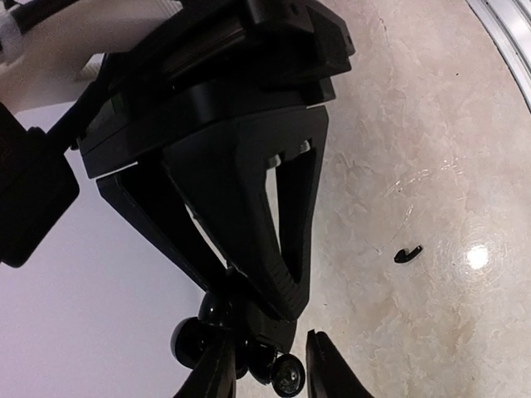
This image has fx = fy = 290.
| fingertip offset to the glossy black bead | Right: 6 mm, down: 13 mm, back: 7 mm |
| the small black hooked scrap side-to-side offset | Right: 144 mm |
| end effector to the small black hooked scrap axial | 160 mm |
